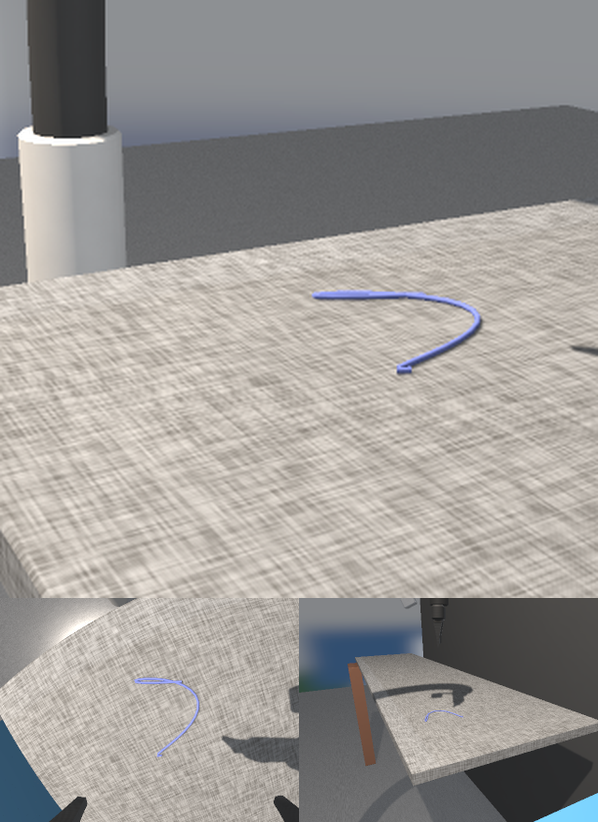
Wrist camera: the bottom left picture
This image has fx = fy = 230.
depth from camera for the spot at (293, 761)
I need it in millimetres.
That's 318mm.
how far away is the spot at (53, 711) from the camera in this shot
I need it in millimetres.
I'd say 319mm.
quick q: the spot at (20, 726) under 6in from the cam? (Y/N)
N
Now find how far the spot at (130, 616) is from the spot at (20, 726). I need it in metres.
approx 0.235m
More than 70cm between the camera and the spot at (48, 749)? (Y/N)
N
